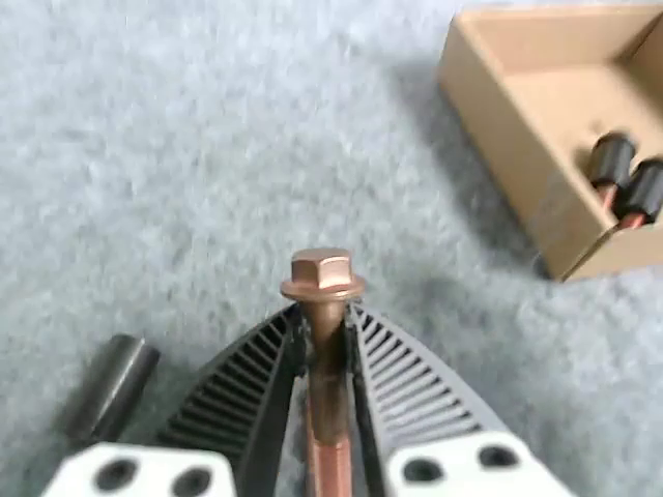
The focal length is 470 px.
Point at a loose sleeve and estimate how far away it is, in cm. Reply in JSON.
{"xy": [109, 388], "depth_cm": 14.6}
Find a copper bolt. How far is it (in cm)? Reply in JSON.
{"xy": [322, 273], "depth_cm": 11.4}
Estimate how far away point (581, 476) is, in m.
0.160
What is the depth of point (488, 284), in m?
0.201
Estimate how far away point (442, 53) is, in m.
0.268
